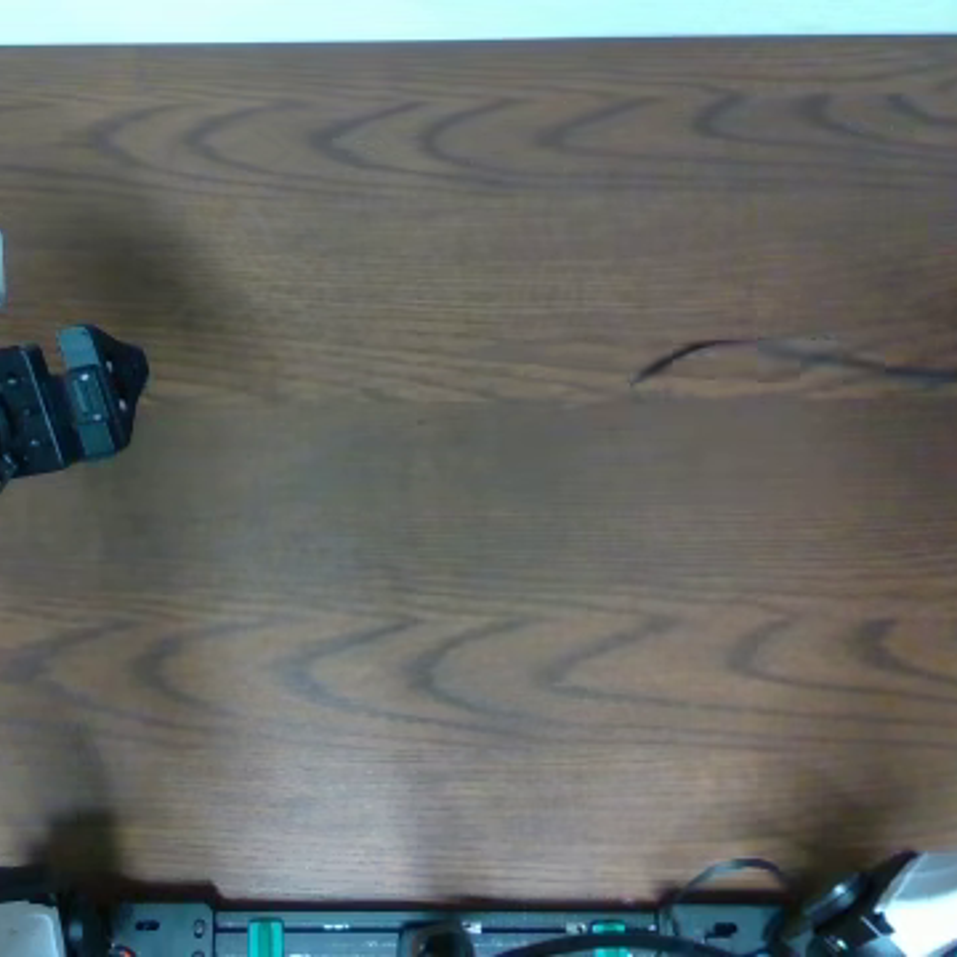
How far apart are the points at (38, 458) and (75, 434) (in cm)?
2.3
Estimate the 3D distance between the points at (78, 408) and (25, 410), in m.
0.027
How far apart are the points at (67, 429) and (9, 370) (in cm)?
4.2
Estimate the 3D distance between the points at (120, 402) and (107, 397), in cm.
3.6
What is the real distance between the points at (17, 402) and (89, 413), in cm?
3.5
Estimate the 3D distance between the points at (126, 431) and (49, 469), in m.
0.045
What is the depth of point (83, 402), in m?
0.606
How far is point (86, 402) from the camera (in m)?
0.606
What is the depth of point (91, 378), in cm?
60.0
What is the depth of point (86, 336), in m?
0.601
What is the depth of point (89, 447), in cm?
61.4
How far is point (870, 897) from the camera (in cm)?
69.5
